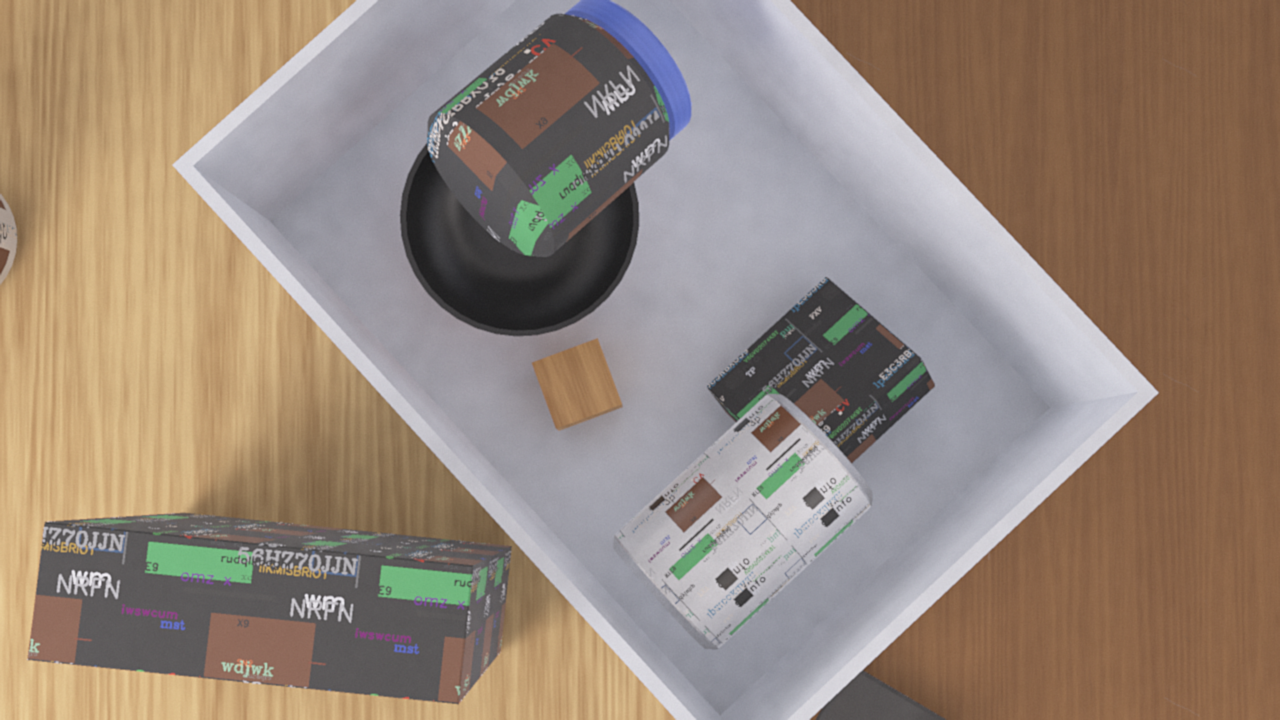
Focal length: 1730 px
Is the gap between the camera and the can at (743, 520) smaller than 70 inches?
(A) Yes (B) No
(A)
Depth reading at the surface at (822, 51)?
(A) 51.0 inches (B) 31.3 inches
(B)
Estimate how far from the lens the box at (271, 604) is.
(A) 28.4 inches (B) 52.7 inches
(A)
